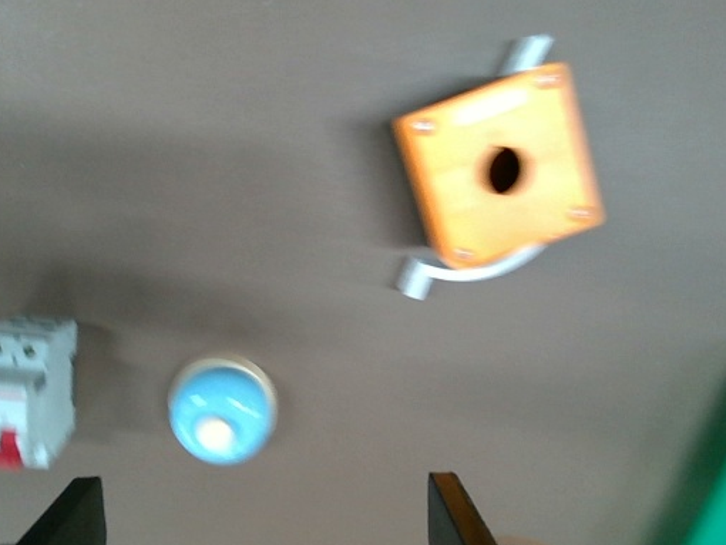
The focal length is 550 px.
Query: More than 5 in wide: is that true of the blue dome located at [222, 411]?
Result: no
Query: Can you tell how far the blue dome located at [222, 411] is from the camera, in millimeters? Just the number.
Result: 307
